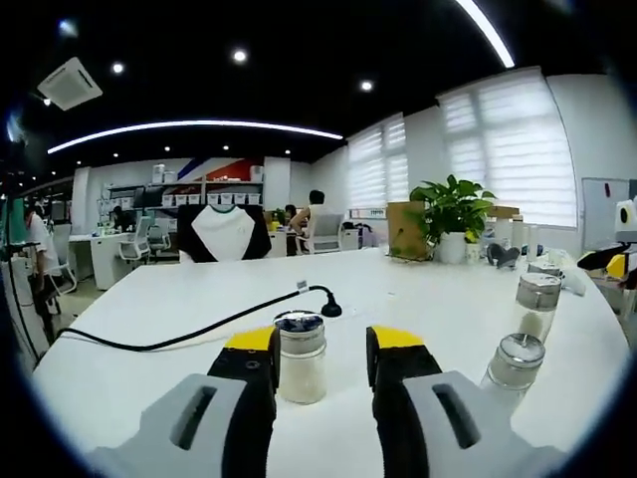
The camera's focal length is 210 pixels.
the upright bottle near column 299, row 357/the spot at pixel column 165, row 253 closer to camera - The upright bottle near column 299, row 357
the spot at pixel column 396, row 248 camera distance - 0.86 m
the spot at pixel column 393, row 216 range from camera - 0.91 m
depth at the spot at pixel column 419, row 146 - 2.59 m
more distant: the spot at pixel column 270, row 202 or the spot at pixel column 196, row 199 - The spot at pixel column 270, row 202
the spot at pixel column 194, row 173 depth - 4.16 m
